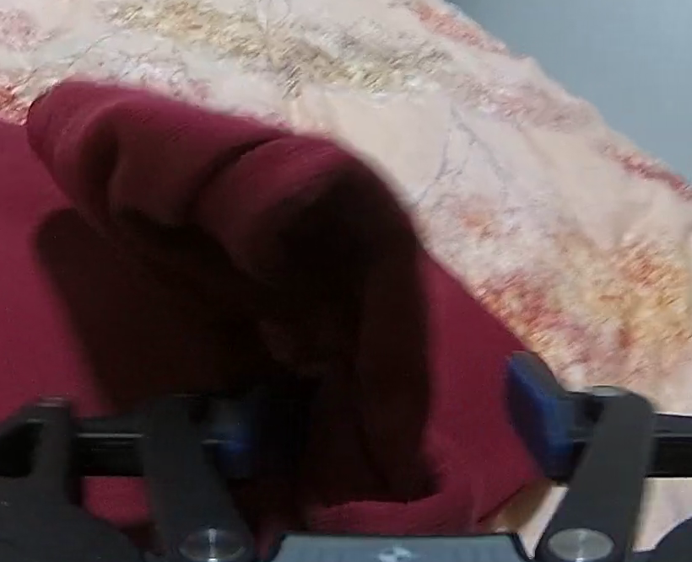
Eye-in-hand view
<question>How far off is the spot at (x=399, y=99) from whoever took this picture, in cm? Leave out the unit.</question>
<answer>51</answer>
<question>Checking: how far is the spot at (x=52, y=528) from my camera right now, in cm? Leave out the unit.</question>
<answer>6</answer>
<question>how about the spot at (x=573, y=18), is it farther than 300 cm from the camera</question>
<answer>no</answer>
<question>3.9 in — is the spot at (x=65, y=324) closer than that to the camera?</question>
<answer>no</answer>
